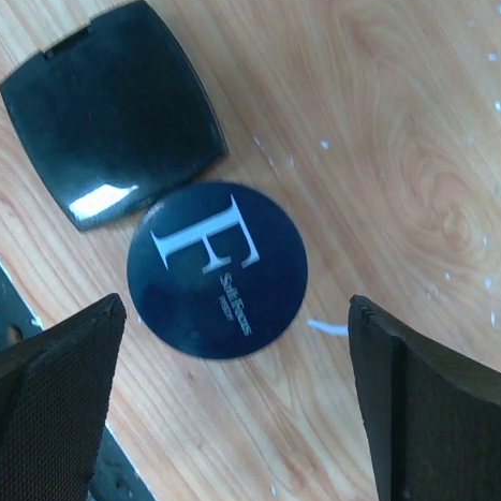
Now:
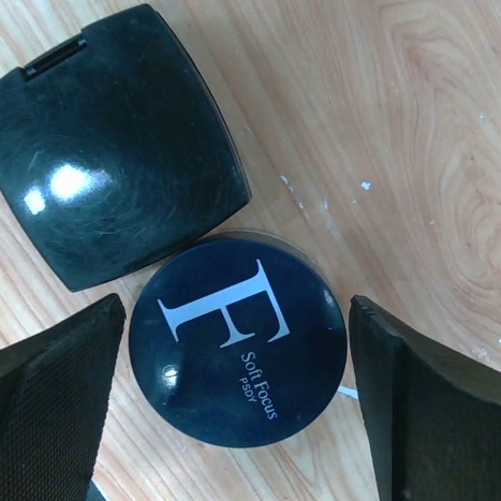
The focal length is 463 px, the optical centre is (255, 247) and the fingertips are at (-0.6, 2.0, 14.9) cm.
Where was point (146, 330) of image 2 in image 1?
[141, 259]
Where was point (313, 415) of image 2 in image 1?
[281, 330]
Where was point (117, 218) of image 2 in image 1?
[117, 170]
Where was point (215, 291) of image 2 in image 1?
[196, 221]
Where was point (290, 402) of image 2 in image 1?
[261, 320]
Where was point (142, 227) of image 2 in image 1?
[137, 177]
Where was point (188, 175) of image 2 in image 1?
[176, 134]
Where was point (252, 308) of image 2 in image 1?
[227, 237]
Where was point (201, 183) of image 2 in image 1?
[186, 141]
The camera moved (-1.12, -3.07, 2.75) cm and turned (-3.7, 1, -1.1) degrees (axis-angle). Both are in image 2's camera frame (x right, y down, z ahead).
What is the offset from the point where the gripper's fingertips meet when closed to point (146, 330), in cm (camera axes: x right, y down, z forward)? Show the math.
Same point in image 1: (141, 259)
Lens distortion: small
Corrected for the turn = (141, 259) rotated by (3.7, -1, 1.1) degrees = (132, 227)
Shift in y = 227 − 330 = -103 px
Pixels from centre = 227 − 247 = -20 px
Depth = (focal length × move down − pixels from centre × move ahead) ÷ shift = (463 × (-3.07) − (-20) × 2.75) ÷ (-103) = (-1421.41 − (-55)) ÷ (-103) = -1366.41 ÷ (-103) = 13.3 cm
Right of the camera = (x − centre x) × depth ÷ focal length = (146 − 255) × 13.3 ÷ 463 = -3.1 cm
Down from the camera = (y − centre y) × depth ÷ focal length = (330 − 247) × 13.3 ÷ 463 = 2.4 cm
Offset = (right, down, depth) − fingertips = (-3.1, 2.4, 13.3) − (-0.6, 2.0, 14.9) = (-2.5, 0.4, -1.6) cm
Between the fingers? maybe
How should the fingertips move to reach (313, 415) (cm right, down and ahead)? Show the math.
Same point in image 1: (281, 330)
Lens distortion: small
Corrected for the turn = (281, 330) rotated by (3.7, -1, 1.1) degrees = (271, 300)
Shift in y = 300 − 415 = -115 px
Pixels from centre = 300 − 247 = 53 px
Depth = (focal length × move down − pixels from centre × move ahead) ÷ shift = (463 × (-3.07) − 53 × 2.75) ÷ (-115) = (-1421.41 − 145.75) ÷ (-115) = -1567.16 ÷ (-115) = 13.6 cm
Right of the camera = (x − centre x) × depth ÷ focal length = (313 − 255) × 13.6 ÷ 463 = 1.7 cm
Down from the camera = (y − centre y) × depth ÷ focal length = (415 − 247) × 13.6 ÷ 463 = 4.9 cm
Offset = (right, down, depth) − fingertips = (1.7, 4.9, 13.6) − (-0.6, 2.0, 14.9) = (2.3, 2.9, -1.3) cm
Between the fingers? maybe
